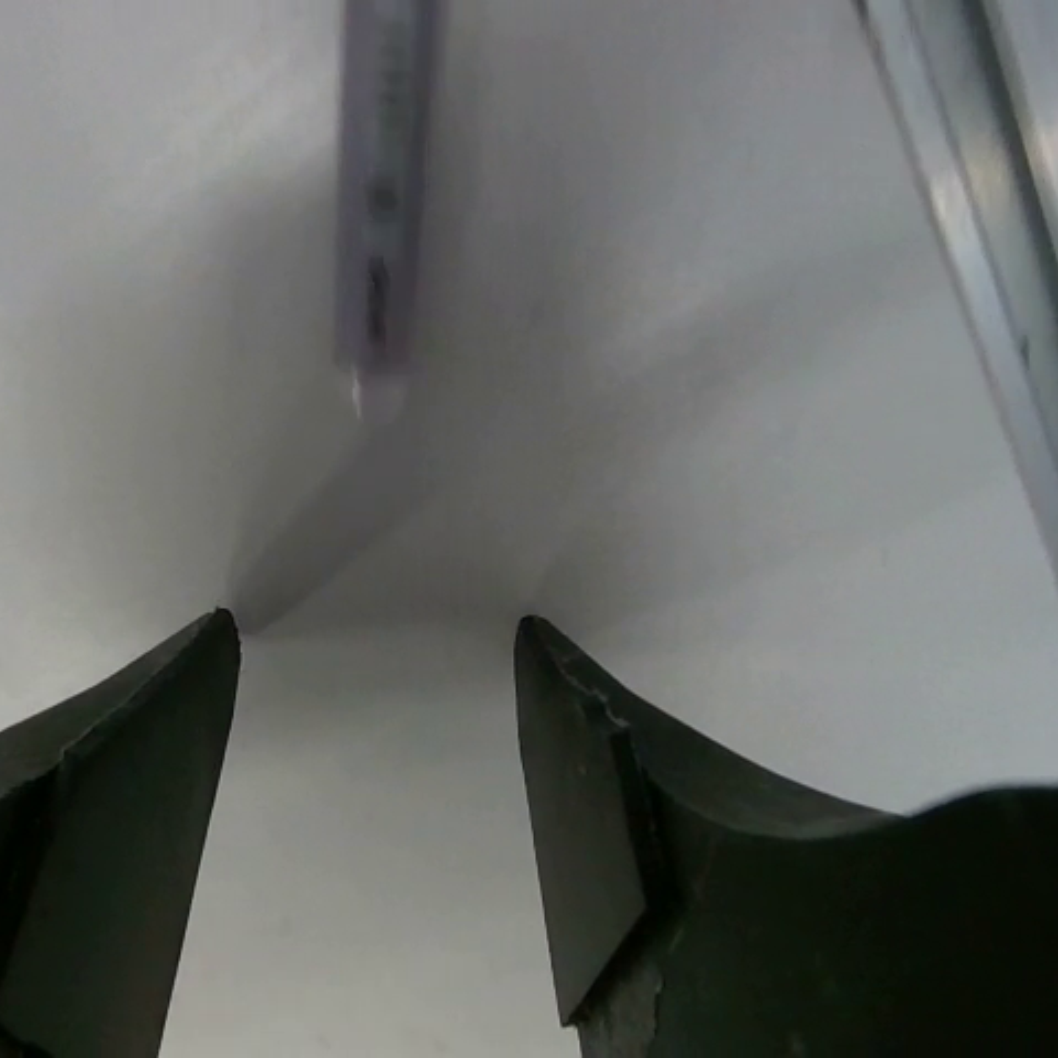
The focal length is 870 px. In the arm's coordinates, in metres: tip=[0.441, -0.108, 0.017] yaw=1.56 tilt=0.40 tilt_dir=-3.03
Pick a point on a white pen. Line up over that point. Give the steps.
White pen: pixel (389, 60)
Going straight down, the gripper lands at: (375, 630)
Offset right in the picture ~ 0.003 m
Offset up in the picture ~ 0.087 m
Picture right, in the arm's axes = (cos(yaw), sin(yaw)) = (cos(1.56), sin(1.56)) = (0.011, 1.000)
Picture up, in the arm's axes = (-sin(yaw), cos(yaw)) = (-1.000, 0.011)
Move = offset right * picture right + offset up * picture up = 0.003 * (0.011, 1.000) + 0.087 * (-1.000, 0.011) = (-0.087, 0.004) m
Target = tip + move = (0.441, -0.108) + (-0.087, 0.004) = (0.354, -0.104) m
Length of the move = sqrt((-0.087)**2 + 0.004**2) = 0.087 m
Already lined up (within 0.02 m)? 0.087 >= 0.02, so no
